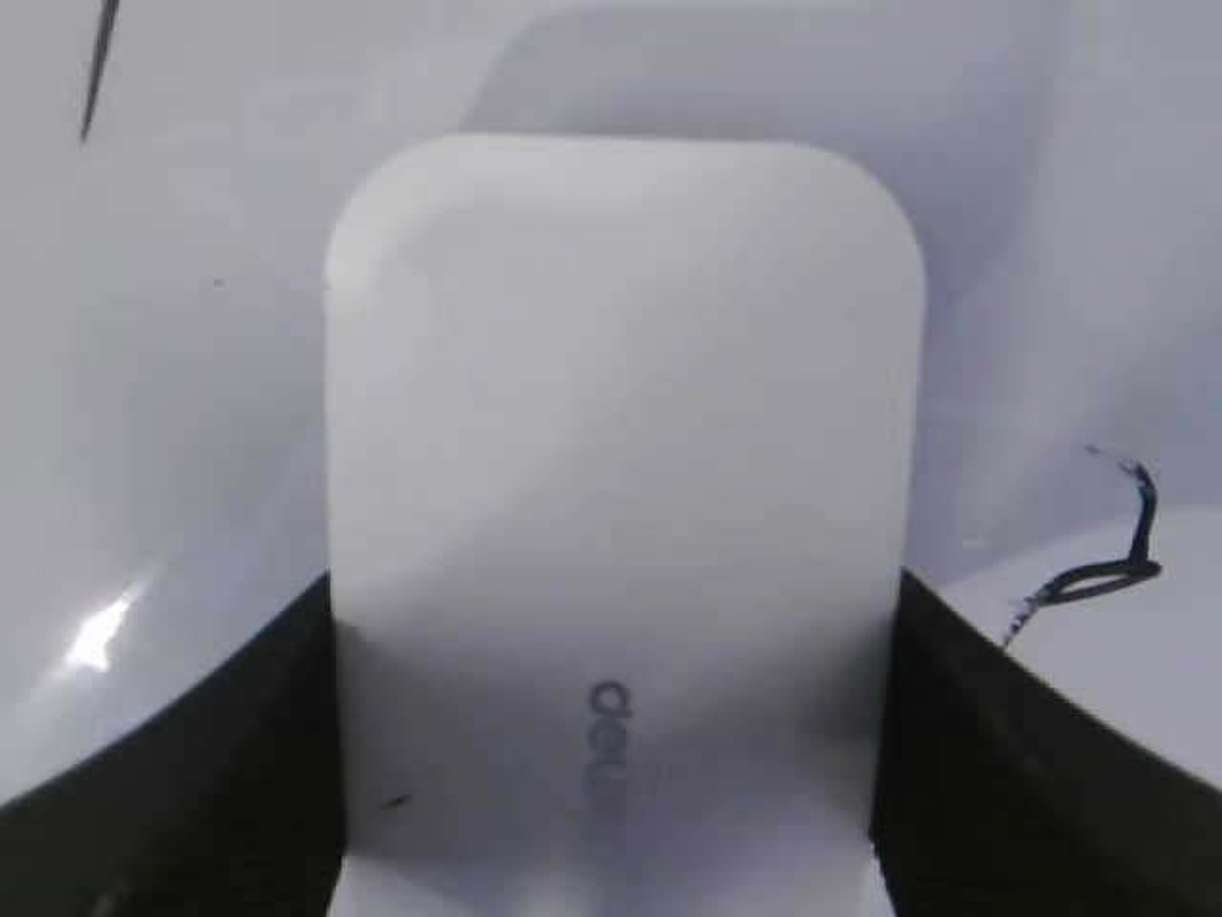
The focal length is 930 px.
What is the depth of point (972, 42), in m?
0.124
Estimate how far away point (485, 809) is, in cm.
10.4
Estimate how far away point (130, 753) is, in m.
0.077
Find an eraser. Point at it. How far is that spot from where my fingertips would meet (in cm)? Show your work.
Where the fingertips would meet: at (606, 620), depth ≈ 12.1 cm
Eraser: at (623, 497), depth ≈ 9.7 cm
Forward = object depth − fingertip depth = 9.7 − 12.1 = -2.4 cm
Right of the fingertips ≈ 0.2 cm
Down from the fingertips ≈ -1.8 cm
Distance = √(forward² + right² + down²) = √((-2.4)² + 0.2² + (-1.8)²) = 3.0 cm
